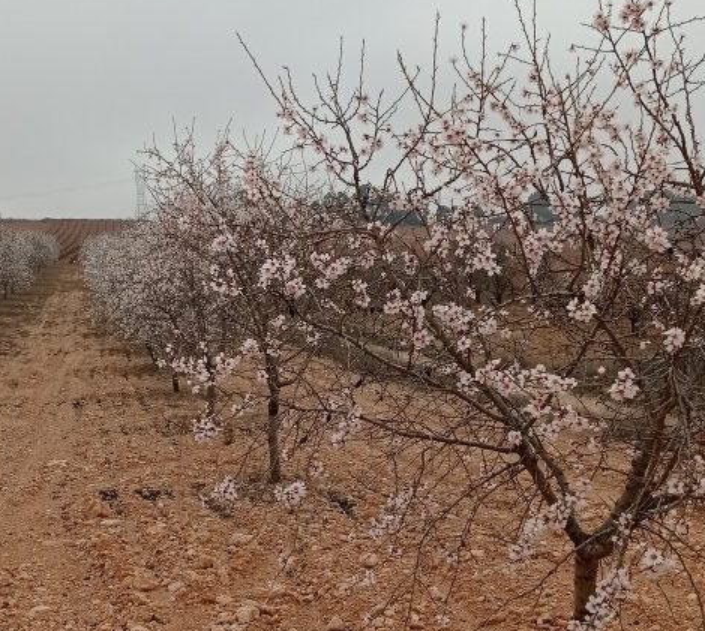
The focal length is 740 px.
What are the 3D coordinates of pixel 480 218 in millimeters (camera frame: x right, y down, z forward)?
(972, -745, 5822)

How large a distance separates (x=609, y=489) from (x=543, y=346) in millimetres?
8171

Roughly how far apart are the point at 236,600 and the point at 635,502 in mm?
4816

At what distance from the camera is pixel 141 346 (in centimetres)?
2982

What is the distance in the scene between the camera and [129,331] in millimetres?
25498

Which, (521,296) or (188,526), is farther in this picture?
(188,526)

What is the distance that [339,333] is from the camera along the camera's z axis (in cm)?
494

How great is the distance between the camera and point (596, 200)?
477cm

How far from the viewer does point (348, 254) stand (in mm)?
6862

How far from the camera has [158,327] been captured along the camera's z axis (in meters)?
22.0

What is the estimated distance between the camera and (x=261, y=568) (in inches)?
354

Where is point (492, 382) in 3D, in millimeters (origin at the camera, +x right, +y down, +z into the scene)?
(848, 415, 4629)

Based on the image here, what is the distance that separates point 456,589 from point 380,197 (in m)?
5.27

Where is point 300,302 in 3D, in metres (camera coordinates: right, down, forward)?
(-0.49, -0.12, 6.87)

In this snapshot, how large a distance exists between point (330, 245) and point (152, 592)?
4614 millimetres

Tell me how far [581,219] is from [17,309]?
46.9 meters

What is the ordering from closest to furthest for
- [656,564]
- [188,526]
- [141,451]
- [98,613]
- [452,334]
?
1. [656,564]
2. [452,334]
3. [98,613]
4. [188,526]
5. [141,451]

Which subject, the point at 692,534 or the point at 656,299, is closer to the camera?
the point at 656,299

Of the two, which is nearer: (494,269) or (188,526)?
(494,269)

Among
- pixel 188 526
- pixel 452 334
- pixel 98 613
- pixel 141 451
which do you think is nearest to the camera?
pixel 452 334

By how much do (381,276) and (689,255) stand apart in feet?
6.62

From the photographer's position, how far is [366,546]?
9694 millimetres

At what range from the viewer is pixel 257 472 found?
12.7 meters
